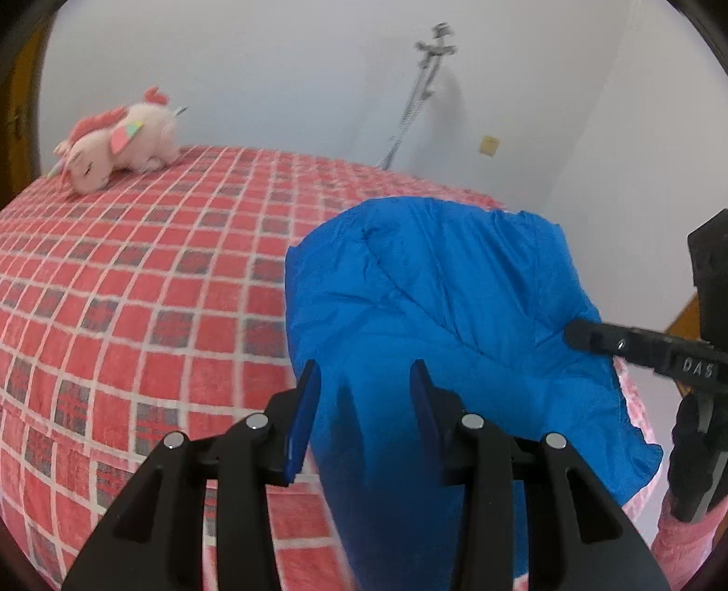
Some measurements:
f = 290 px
How much distance separates the camera from the spot at pixel x=282, y=81? I need it in mm. Tell me briefly.
Somewhere near 812 millimeters.

Camera distance of the spot at pixel x=486, y=132? I need it in mm. Tell me briefly.
Depth: 1056 millimeters.

Who's closer to the camera, the spot at pixel x=230, y=308 or the spot at pixel x=261, y=503? Tell me briefly.
Pretty sure it's the spot at pixel x=261, y=503.

Is distance camera to the spot at pixel x=156, y=264 smaller than 700 millimeters?
Yes

Quick sanity check: the spot at pixel x=309, y=156 more than 400 millimeters out from the camera?
Yes

Measure the spot at pixel x=597, y=356 to the spot at pixel x=309, y=156, straight line. I need it in mm. Tell me briefly.
Roughly 749 millimeters in a straight line.

How far is it from the spot at pixel x=261, y=503 over to the spot at pixel x=282, y=81? I need it in mm. Tell me briefly.
~1175 millimeters

camera to the spot at pixel x=597, y=356 distance pls
I need it in mm. Tell me briefly.
Roughly 127 millimeters from the viewpoint.

